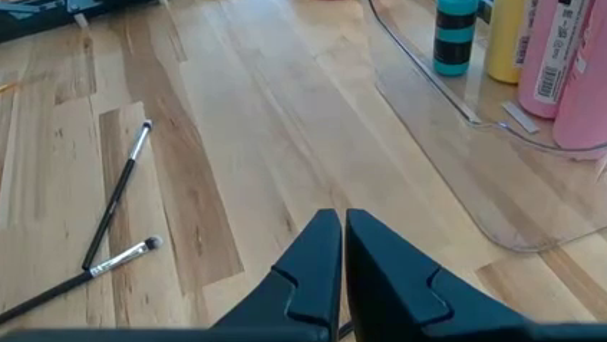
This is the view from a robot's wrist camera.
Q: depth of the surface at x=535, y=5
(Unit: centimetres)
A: 34.2 cm
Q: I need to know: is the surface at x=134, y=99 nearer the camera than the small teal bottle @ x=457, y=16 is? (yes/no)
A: No
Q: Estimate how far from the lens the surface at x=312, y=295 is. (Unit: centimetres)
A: 6.5 cm
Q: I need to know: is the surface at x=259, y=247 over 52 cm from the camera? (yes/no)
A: No
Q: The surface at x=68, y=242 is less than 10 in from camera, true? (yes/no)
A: No
